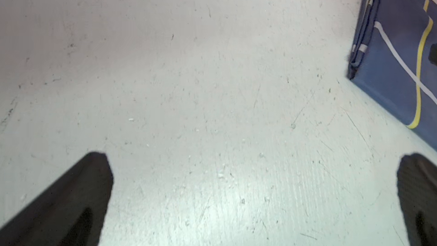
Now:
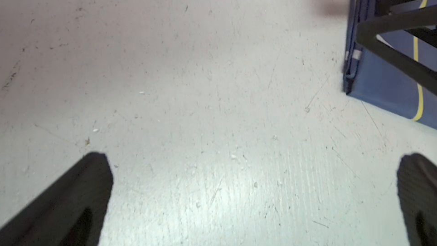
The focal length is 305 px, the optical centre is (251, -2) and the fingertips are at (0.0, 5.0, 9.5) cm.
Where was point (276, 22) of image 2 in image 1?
[261, 43]
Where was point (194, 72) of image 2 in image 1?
[181, 97]
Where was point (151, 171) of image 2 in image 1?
[141, 193]
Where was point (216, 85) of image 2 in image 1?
[202, 108]
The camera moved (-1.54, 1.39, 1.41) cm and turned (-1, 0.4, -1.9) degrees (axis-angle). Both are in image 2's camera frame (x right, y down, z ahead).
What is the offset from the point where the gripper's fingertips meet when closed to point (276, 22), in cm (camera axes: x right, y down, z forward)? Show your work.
In image 1: (261, 43)
Lens distortion: small
Corrected for the turn = (261, 43) rotated by (1, -0.4, 1.9) degrees = (257, 38)
Shift in x = 257 - 276 = -19 px
Pixels from centre = 257 - 251 = 6 px
Depth = (focal length · move right - pixels from centre · move ahead) / shift = (305 · (-1.54) - 6 · 1.41) / (-19) = (-469.7 - 8.46) / (-19) = -478.16 / (-19) = 25.2 cm
Right of the camera ≈ 2.1 cm
Down from the camera ≈ 1.8 cm
Offset = (right, down, depth) - fingertips = (2.1, 1.8, 25.2) - (0.0, 5.0, 9.5) = (2.1, -3.2, 15.7) cm
Between the fingers? no
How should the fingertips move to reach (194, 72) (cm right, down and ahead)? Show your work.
In image 1: (181, 97)
Lens distortion: small
Corrected for the turn = (181, 97) rotated by (1, -0.4, 1.9) degrees = (176, 89)
Shift in x = 176 - 194 = -18 px
Pixels from centre = 176 - 251 = -75 px
Depth = (focal length · move right - pixels from centre · move ahead) / shift = (305 · (-1.54) - (-75) · 1.41) / (-18) = (-469.7 - (-105.75)) / (-18) = -363.95 / (-18) = 20.2 cm
Right of the camera ≈ -3.8 cm
Down from the camera ≈ 4.6 cm
Offset = (right, down, depth) - fingertips = (-3.8, 4.6, 20.2) - (0.0, 5.0, 9.5) = (-3.8, -0.4, 10.7) cm
Between the fingers? no
